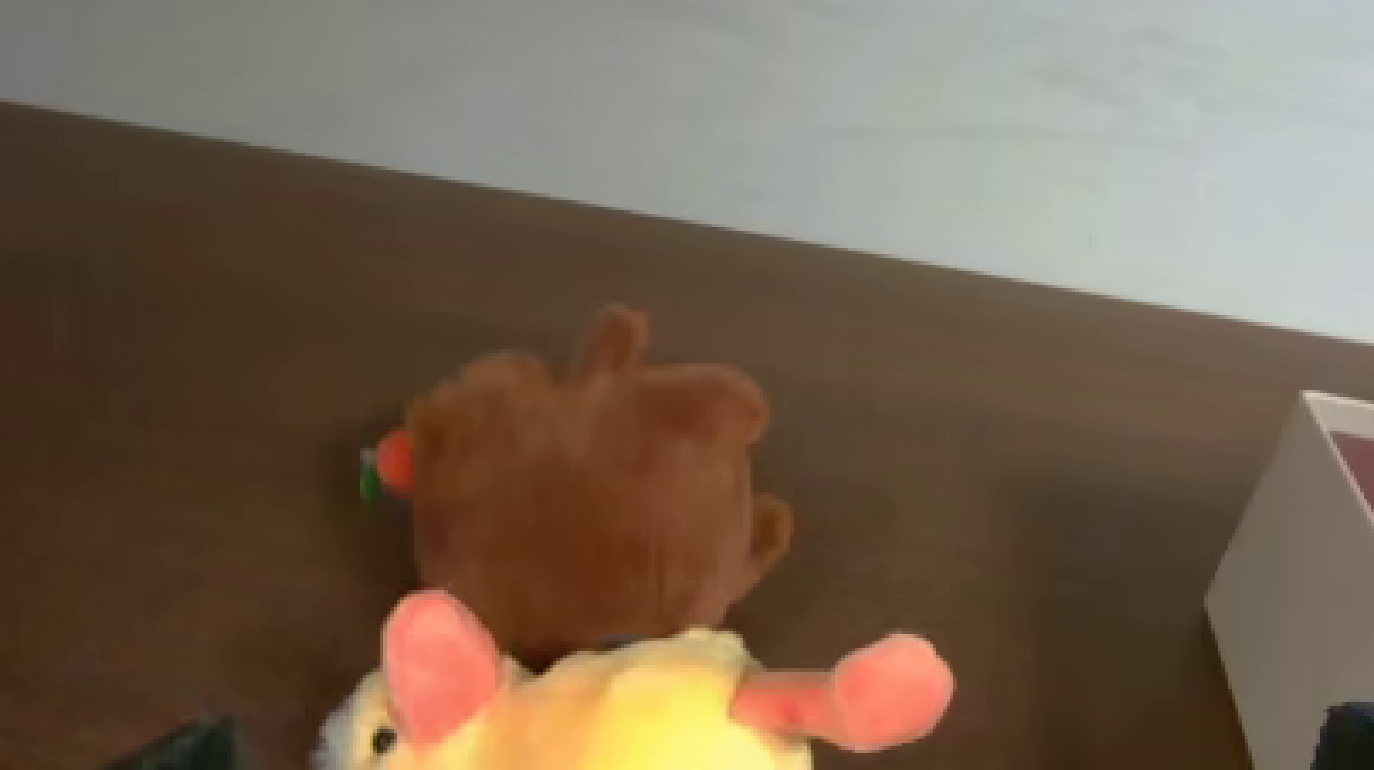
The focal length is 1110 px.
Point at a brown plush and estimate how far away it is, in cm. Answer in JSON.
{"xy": [595, 527], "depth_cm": 28.9}
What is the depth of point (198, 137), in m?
0.615
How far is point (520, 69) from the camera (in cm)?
59.2
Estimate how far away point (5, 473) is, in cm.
35.8
